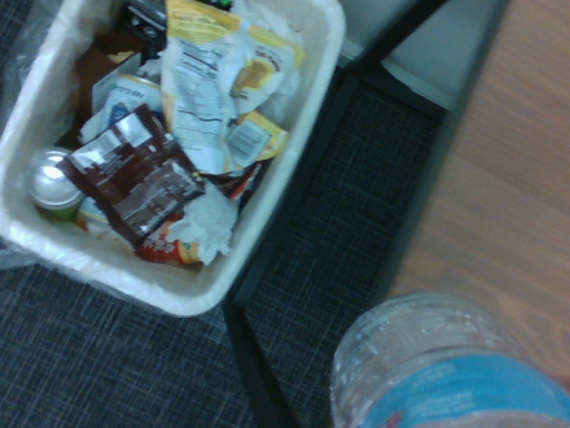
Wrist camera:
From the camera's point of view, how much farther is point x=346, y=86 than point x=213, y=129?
33 centimeters, approximately.

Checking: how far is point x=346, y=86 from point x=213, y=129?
They're about 38 centimeters apart.

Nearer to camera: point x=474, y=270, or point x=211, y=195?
Closer: point x=474, y=270

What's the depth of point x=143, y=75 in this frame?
Somewhere near 76 centimeters.

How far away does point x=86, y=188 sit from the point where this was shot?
Somewhere near 71 centimeters.

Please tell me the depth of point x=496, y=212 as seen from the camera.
33 centimeters, roughly.

